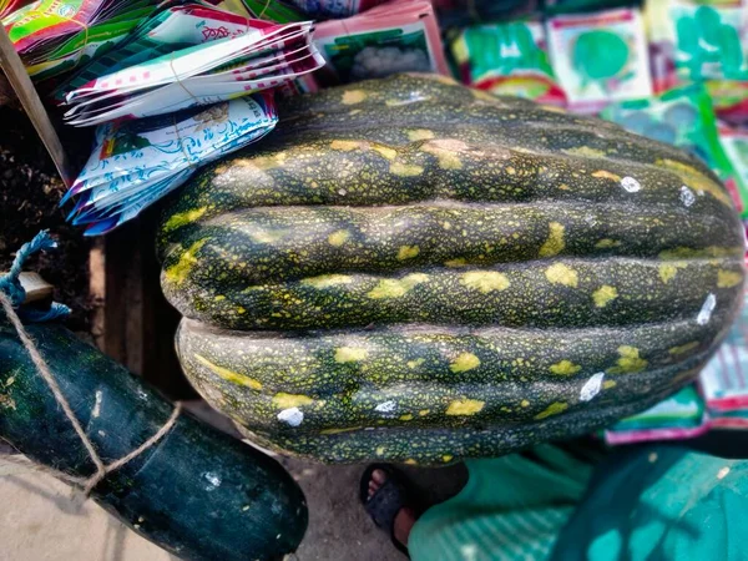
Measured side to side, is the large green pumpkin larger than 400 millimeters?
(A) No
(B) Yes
A

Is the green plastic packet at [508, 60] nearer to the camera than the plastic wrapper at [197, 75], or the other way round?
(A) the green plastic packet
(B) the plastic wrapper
B

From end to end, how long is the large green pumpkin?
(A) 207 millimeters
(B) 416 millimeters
B

